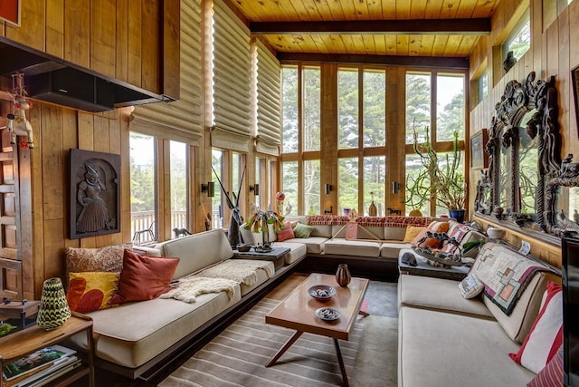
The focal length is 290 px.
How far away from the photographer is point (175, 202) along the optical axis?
3.76 metres

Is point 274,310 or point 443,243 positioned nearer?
point 274,310

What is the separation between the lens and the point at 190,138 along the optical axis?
3816mm

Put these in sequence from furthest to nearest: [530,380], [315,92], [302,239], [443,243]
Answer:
[315,92]
[302,239]
[443,243]
[530,380]

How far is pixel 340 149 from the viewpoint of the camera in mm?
6031

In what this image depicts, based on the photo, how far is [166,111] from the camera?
343 centimetres

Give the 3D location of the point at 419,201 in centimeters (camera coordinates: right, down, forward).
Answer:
(244, 15, 549)

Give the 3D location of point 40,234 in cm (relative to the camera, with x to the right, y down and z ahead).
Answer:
(-191, 31, 224)

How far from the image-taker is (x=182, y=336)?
212cm

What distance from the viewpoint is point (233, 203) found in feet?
15.6

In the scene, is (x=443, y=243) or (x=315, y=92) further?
(x=315, y=92)

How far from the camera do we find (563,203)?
2.20 meters

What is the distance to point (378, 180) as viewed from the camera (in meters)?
5.80

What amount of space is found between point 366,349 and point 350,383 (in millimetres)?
490

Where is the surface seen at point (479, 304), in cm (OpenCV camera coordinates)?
(151, 88, 233)

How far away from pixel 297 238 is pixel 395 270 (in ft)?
5.70

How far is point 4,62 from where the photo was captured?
6.07ft

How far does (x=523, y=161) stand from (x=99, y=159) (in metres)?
4.09

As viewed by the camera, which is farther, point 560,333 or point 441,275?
point 441,275

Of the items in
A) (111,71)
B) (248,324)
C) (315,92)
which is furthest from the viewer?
(315,92)

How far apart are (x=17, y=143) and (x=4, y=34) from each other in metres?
1.09

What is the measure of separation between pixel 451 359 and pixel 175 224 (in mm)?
3284

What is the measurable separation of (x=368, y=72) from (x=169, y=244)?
16.3ft
